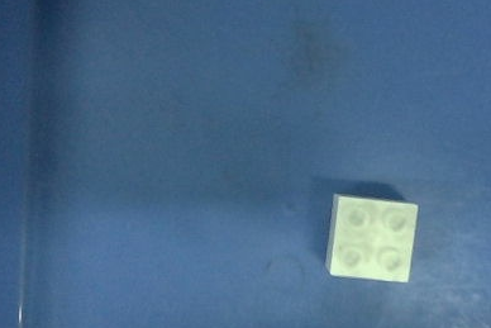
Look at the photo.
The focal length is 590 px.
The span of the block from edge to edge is 34mm.
